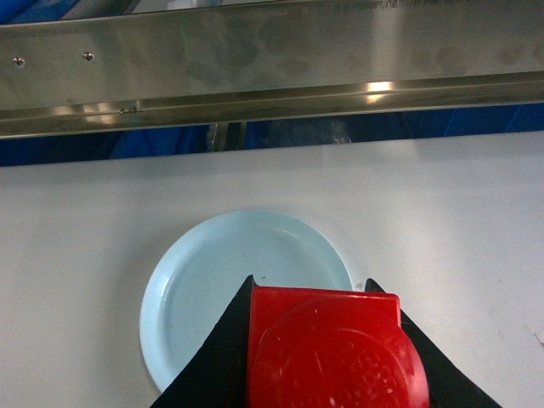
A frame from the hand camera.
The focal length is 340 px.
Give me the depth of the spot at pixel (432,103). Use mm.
311 millimetres

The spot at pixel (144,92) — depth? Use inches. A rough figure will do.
12 inches

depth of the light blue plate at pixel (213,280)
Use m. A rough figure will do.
0.32 metres

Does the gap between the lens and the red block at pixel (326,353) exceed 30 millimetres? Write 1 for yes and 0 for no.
1

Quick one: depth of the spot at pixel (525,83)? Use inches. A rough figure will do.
12 inches

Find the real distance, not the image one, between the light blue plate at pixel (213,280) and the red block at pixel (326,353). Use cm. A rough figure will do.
27 centimetres

